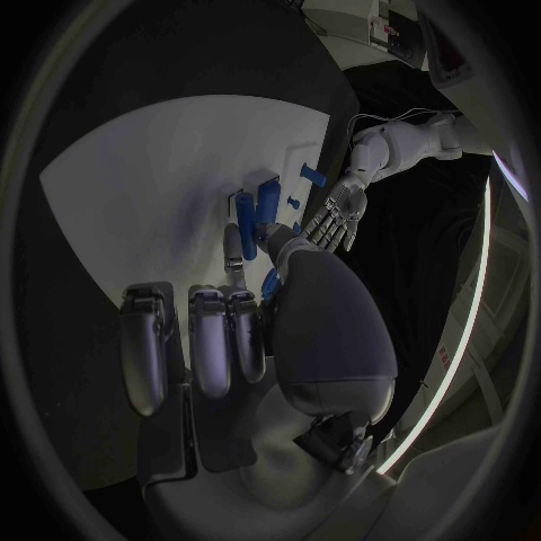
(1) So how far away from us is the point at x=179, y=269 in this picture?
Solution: 13.0 centimetres
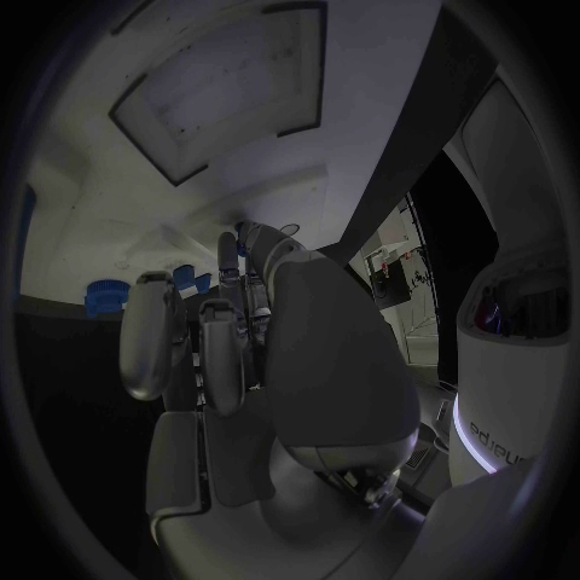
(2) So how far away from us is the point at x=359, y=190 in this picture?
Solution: 14.0 centimetres
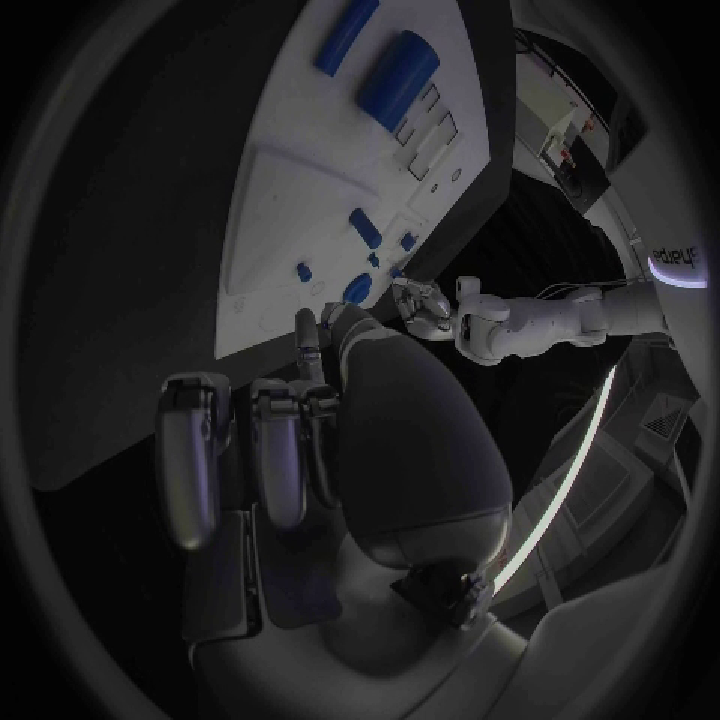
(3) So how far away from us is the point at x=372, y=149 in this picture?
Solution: 14.5 centimetres
